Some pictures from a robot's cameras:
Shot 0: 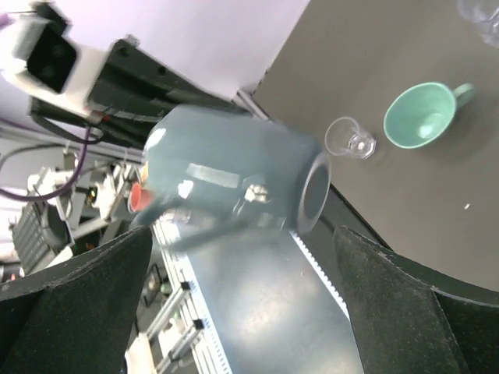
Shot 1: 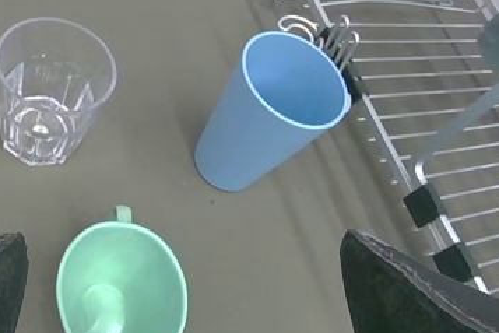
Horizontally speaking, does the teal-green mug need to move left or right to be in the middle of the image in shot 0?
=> left
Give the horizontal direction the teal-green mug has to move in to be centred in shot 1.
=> right
